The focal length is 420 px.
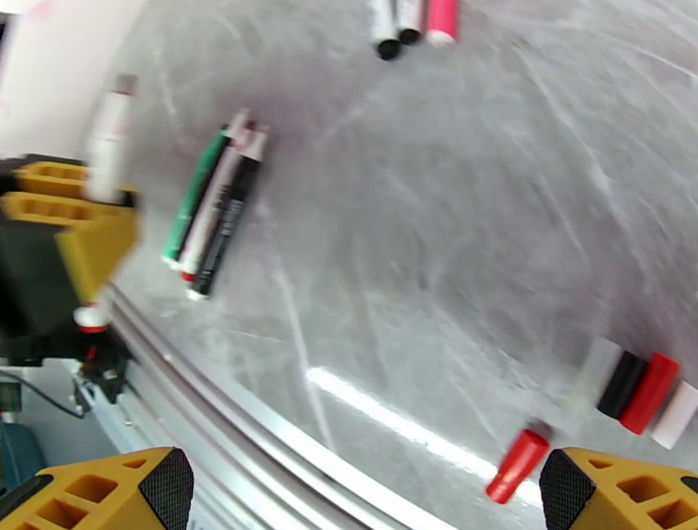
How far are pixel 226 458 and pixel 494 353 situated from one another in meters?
0.213

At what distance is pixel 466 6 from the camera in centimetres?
23.0

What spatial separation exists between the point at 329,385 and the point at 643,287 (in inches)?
7.30

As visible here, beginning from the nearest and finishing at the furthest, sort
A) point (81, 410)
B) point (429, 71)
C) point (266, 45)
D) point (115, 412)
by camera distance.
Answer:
point (429, 71), point (266, 45), point (115, 412), point (81, 410)

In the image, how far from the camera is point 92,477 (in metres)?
0.068

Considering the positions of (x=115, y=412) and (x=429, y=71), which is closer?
(x=429, y=71)

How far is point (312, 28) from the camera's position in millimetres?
295

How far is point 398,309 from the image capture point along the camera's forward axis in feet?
0.755

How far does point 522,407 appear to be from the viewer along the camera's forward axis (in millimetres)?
189

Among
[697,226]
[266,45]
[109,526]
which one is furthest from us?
[266,45]

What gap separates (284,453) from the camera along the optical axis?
25.7cm

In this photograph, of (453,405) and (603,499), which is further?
(453,405)

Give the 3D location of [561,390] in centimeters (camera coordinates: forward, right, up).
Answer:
(18.0, 10.5, -6.2)

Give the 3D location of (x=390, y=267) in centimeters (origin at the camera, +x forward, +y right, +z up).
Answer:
(23.6, 2.3, -0.1)

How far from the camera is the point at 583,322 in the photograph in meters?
0.179

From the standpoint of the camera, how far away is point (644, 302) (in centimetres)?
16.4

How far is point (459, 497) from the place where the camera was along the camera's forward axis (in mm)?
196

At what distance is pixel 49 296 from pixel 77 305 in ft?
0.044

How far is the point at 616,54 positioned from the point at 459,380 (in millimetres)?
208

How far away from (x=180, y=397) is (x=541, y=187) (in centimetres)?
30.6

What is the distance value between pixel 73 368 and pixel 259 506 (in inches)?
13.09

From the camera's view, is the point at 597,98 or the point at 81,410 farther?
the point at 81,410

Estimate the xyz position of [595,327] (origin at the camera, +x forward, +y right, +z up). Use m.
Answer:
(0.176, 0.119, -0.030)
